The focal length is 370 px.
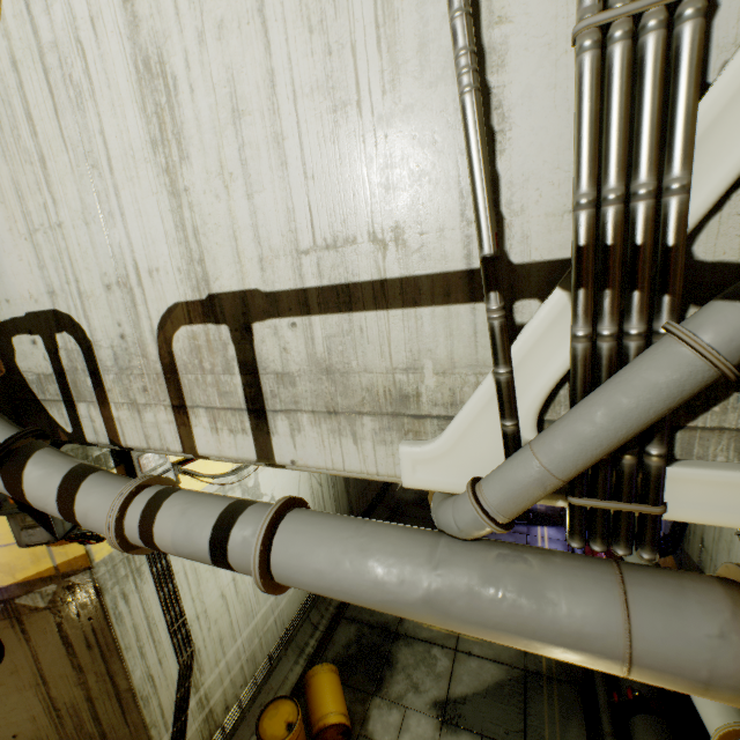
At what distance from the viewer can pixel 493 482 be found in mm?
1951

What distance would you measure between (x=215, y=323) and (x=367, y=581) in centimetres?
208

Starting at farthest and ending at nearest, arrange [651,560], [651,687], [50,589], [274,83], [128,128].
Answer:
[651,687] > [50,589] > [128,128] > [274,83] > [651,560]

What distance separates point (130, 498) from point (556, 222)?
361 centimetres

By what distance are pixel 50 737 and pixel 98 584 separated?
2.54m

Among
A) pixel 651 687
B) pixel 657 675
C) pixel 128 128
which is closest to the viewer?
pixel 657 675

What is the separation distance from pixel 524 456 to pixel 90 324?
3.78 meters

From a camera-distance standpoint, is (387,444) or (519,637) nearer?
(519,637)

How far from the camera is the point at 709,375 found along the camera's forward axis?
144 centimetres

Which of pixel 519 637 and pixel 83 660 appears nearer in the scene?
pixel 519 637

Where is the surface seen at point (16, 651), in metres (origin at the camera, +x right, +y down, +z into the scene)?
(-4.67, 3.72, 4.89)

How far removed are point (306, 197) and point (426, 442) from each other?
170 centimetres

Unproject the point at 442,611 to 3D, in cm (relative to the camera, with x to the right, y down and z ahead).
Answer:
(39, 129, 198)

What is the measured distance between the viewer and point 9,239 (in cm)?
353

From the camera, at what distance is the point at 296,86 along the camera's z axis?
2125mm

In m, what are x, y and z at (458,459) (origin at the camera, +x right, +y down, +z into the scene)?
(0.54, 0.54, 2.24)

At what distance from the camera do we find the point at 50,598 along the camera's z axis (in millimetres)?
4836

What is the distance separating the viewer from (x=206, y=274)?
273cm

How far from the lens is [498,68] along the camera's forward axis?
175 cm

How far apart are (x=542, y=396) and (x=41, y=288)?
446cm

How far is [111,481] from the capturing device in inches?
130

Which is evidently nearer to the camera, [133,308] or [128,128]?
[128,128]

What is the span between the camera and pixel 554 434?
1772 millimetres
